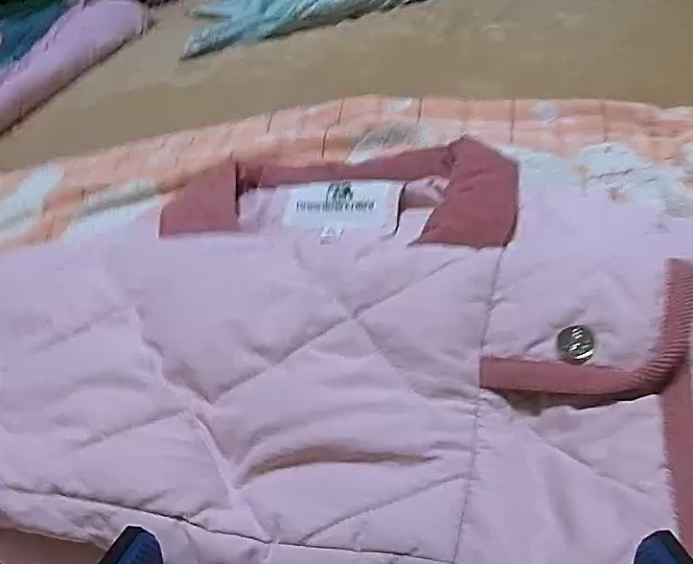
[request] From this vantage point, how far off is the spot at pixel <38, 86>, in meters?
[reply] approximately 0.96 meters
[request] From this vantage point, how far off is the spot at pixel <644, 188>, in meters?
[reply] approximately 0.39 meters
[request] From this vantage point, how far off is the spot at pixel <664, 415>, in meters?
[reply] approximately 0.17 meters
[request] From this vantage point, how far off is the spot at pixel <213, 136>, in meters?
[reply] approximately 0.60 meters
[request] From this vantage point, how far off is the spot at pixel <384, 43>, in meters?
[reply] approximately 0.80 meters
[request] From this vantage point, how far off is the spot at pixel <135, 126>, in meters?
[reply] approximately 0.70 meters
